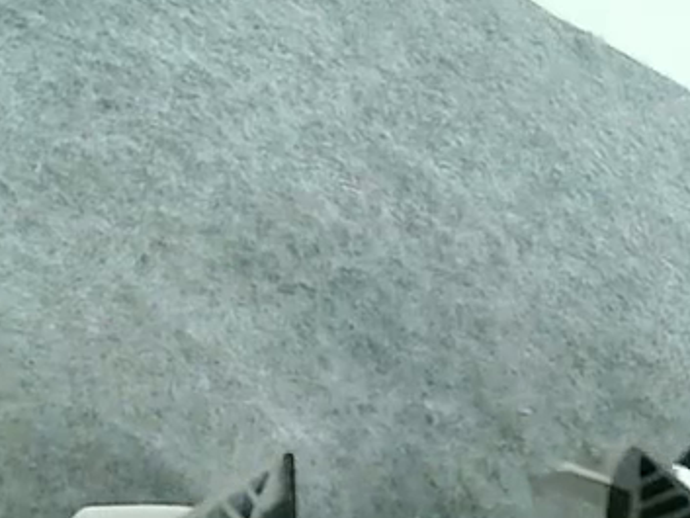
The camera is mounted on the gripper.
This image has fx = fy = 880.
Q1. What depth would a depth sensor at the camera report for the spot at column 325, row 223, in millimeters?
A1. ~227 mm

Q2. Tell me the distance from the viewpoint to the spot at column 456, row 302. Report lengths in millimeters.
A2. ~236 mm

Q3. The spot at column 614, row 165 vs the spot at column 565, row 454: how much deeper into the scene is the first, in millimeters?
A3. ~78 mm

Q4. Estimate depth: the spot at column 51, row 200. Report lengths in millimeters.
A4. ~194 mm

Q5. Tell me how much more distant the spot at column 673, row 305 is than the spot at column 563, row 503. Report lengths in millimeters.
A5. ~64 mm

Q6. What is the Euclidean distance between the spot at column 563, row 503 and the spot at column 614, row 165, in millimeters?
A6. ~133 mm

